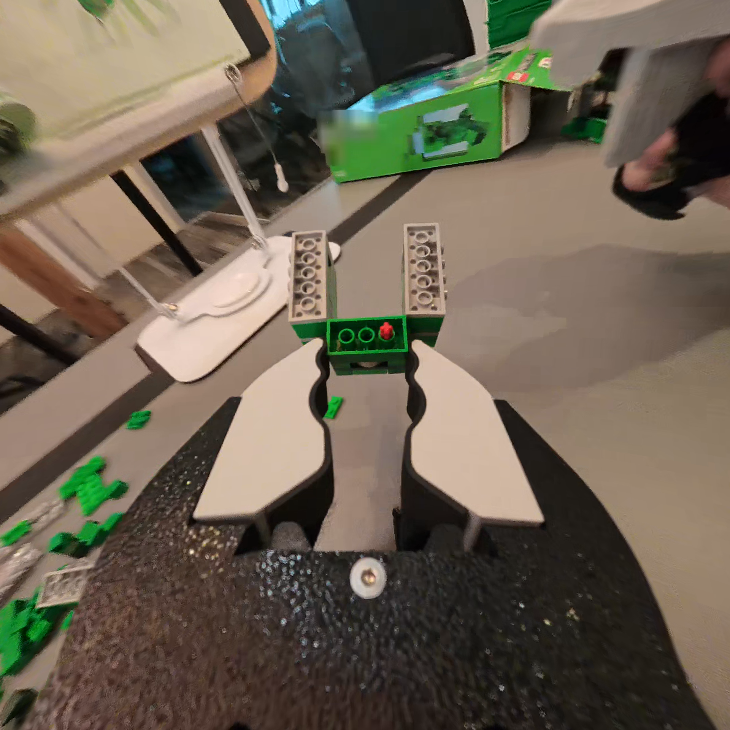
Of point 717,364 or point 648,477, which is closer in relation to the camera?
point 648,477

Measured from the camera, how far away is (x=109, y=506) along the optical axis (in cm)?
21.5

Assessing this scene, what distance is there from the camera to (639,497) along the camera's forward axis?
13.0cm

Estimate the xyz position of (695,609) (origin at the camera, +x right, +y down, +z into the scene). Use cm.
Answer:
(11.4, 8.4, 10.5)

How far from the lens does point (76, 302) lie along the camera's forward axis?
181.4 centimetres

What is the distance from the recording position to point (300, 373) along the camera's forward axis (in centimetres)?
10.4

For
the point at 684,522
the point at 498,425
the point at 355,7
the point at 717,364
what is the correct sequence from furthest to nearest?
the point at 355,7 > the point at 717,364 > the point at 684,522 > the point at 498,425

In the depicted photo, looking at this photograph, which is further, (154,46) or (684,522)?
(154,46)

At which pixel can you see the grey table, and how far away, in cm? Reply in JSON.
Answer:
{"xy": [553, 395], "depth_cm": 17.0}

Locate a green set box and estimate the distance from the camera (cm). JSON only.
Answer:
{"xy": [426, 126], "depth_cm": 39.0}

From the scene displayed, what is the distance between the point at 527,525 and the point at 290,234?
1.500 ft

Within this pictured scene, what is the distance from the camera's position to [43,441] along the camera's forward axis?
0.291m

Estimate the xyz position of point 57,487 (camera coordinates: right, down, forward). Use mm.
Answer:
(-244, 98, 243)

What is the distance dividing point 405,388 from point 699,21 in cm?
17.5

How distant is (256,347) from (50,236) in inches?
140.58

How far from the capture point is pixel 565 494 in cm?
6.7

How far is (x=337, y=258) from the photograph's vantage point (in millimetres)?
347

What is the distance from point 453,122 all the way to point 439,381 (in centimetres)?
41.6

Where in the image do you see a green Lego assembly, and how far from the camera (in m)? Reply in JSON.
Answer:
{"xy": [365, 347], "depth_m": 0.125}

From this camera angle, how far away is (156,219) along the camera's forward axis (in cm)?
118.9

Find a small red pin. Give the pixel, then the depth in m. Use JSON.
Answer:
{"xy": [386, 330], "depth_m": 0.117}
